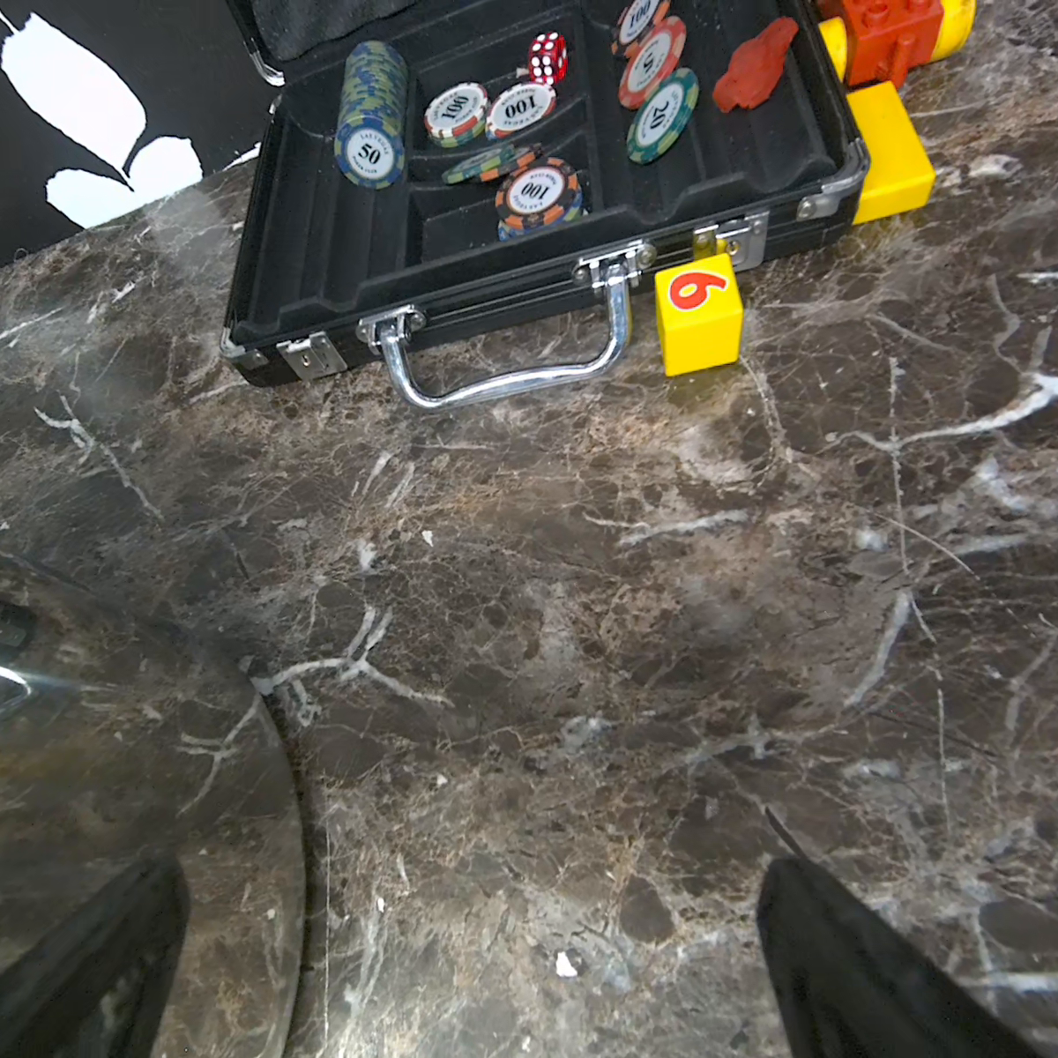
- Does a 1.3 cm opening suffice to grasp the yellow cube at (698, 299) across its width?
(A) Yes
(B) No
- (B) No
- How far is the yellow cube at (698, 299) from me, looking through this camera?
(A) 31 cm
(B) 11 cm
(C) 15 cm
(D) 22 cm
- (D) 22 cm
